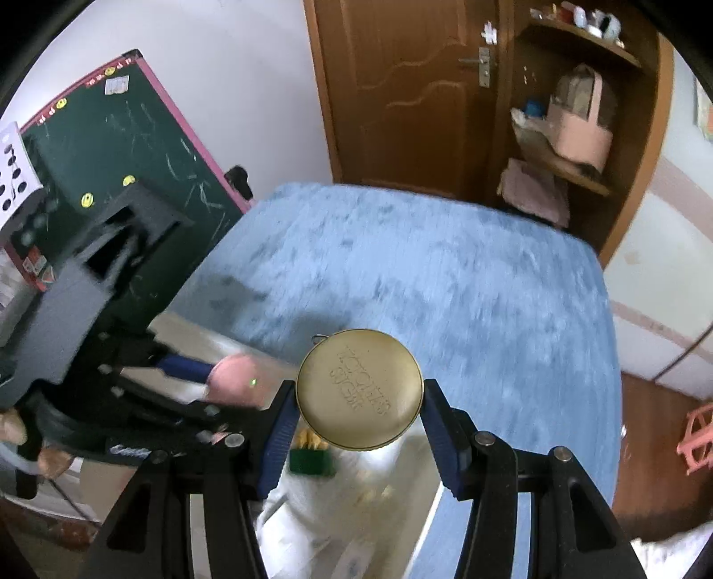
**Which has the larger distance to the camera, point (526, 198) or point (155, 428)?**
point (526, 198)

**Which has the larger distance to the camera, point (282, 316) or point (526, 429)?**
point (282, 316)

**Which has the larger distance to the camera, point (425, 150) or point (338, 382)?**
point (425, 150)

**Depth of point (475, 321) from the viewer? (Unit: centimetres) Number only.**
30.3

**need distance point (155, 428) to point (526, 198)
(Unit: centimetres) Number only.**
107.8

